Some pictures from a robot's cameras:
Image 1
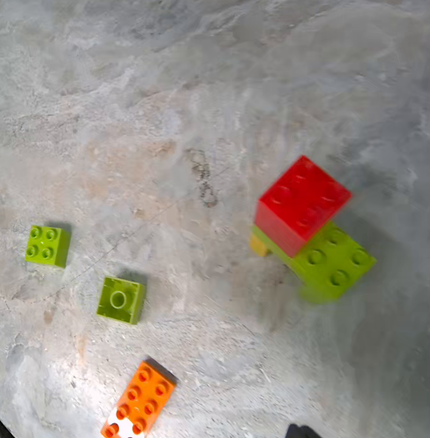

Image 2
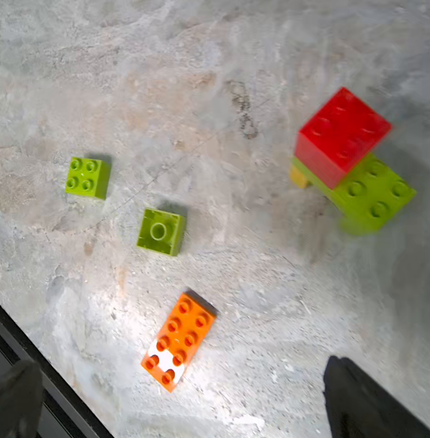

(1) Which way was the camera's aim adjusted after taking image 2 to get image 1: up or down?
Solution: up
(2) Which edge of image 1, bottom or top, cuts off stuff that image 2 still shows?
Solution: bottom
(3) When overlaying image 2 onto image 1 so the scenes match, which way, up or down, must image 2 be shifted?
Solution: down
